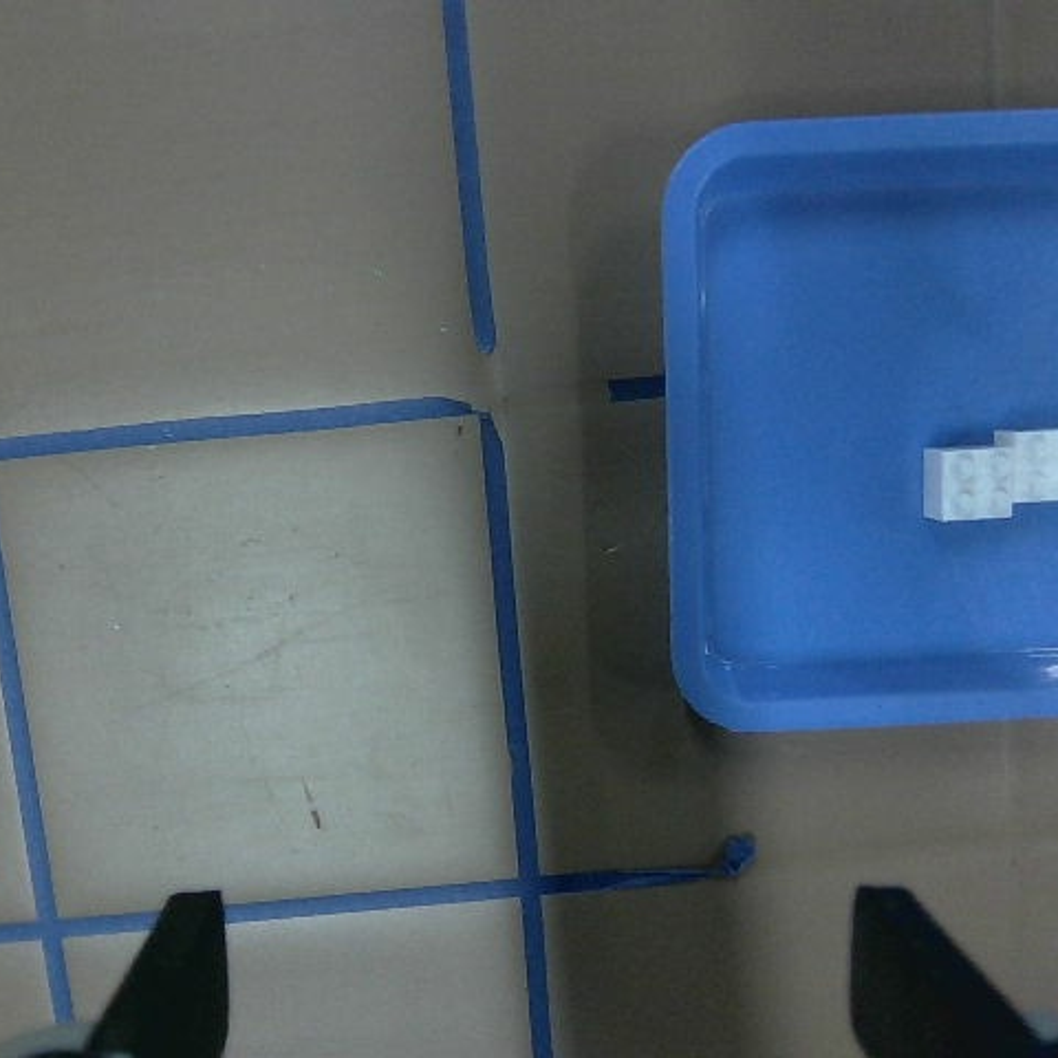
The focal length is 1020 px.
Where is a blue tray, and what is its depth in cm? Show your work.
Pixel: (891, 287)
Opposite edges: (912, 117), (924, 721)
Apparent size = √((924 - 912)² + (721 - 117)²) = 604 px
Real size ≈ 26.6 cm
Distance = focal length × real size / apparent size = 1020 × 26.6 / 604 = 44.9 cm
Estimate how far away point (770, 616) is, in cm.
49.0
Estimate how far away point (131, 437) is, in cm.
47.7
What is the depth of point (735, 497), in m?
0.482
